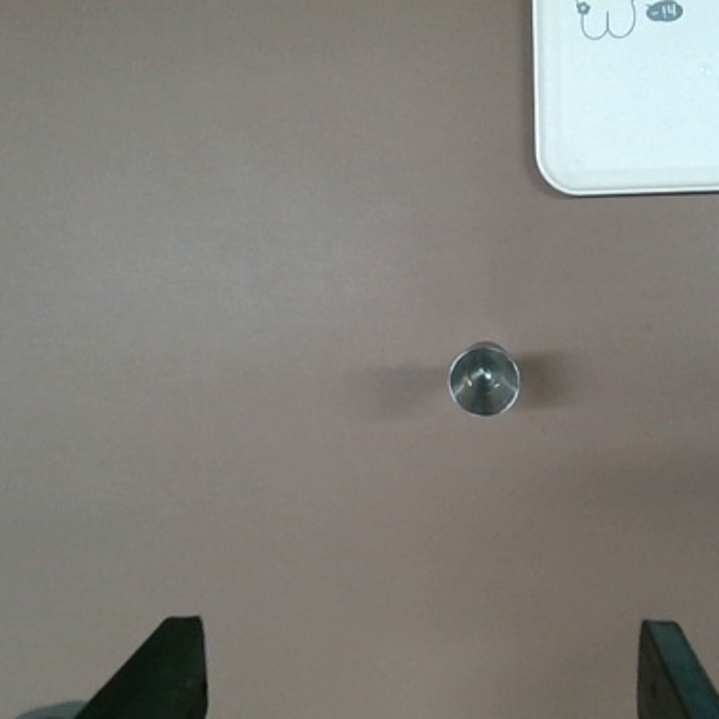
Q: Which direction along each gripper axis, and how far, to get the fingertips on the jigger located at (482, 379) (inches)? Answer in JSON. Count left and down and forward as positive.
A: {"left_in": -0.8, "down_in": -1.2, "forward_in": 17.2}
